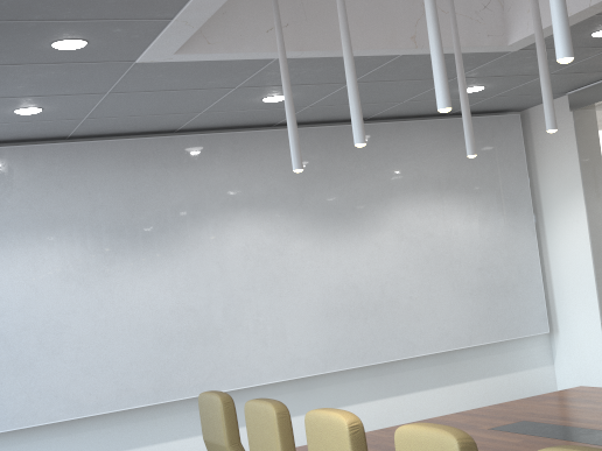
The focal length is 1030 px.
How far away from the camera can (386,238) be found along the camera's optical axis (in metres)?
10.7

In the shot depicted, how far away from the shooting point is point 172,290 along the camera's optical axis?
9839mm

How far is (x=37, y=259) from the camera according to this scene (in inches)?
372

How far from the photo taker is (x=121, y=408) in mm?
9566

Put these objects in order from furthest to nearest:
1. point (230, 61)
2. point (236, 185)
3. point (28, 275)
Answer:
point (236, 185) > point (28, 275) > point (230, 61)

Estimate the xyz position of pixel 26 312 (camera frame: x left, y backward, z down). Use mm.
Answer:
(2391, -9364, 775)

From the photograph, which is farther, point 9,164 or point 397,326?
point 397,326

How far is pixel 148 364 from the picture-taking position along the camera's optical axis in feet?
31.8

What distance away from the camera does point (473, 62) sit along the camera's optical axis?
27.8ft

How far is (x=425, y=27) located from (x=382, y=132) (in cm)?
318

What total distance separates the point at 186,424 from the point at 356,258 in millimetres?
2356

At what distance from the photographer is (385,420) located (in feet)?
35.1

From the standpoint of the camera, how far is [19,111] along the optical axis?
8.20m

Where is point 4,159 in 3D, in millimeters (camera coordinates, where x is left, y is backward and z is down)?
(2575, -9444, -571)

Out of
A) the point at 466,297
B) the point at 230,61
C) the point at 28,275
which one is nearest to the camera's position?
the point at 230,61

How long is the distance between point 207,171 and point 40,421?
274cm

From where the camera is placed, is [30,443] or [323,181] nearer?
[30,443]

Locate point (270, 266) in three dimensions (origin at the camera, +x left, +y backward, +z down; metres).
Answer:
(0.30, -10.21, 0.40)

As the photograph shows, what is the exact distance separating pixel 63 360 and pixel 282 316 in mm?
2093

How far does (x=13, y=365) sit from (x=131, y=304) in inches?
44.9

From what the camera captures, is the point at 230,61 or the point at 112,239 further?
the point at 112,239

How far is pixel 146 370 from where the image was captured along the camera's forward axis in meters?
9.68

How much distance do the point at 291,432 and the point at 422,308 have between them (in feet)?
21.2
